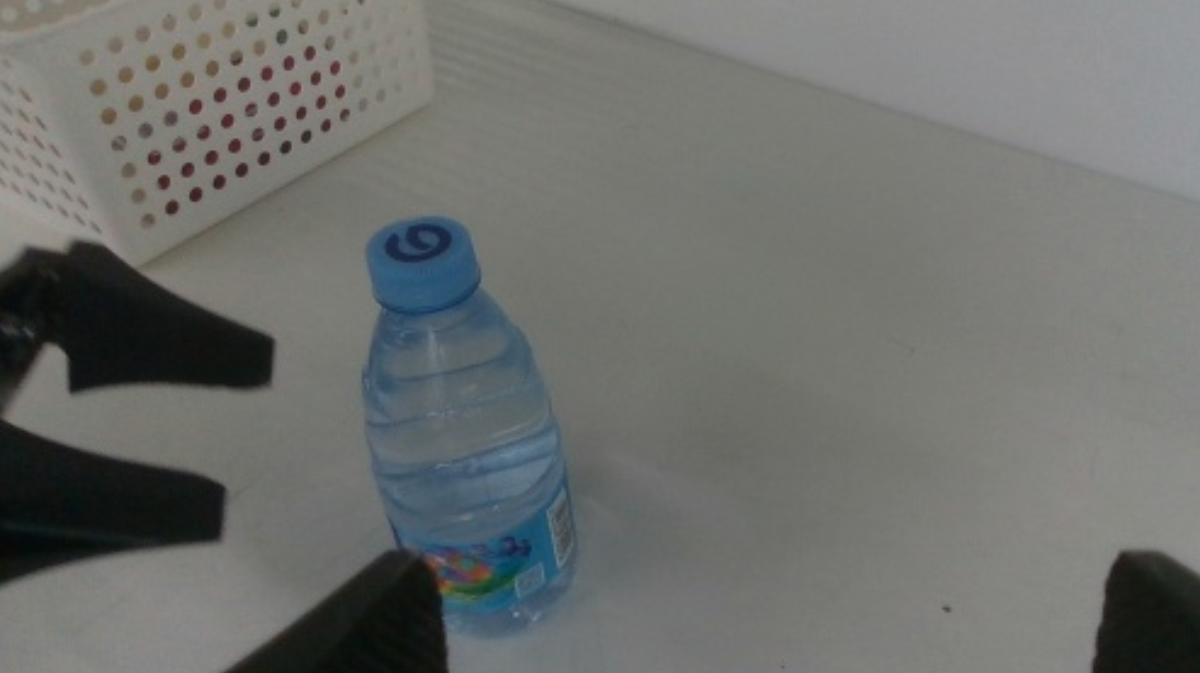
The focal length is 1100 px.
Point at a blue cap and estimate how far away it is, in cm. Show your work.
Position in the image: (421, 261)
Edges: (370, 276), (474, 253)
Size in pixels = √((474 − 370)² + (276 − 253)²) = 107 px
Physical size ≈ 3.0 cm
Distance = focal length × physical size / size in pixels = 1100 × 3.0 / 107 = 30.8 cm
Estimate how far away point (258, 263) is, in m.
0.605
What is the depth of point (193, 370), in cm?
39.1
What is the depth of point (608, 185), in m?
0.659
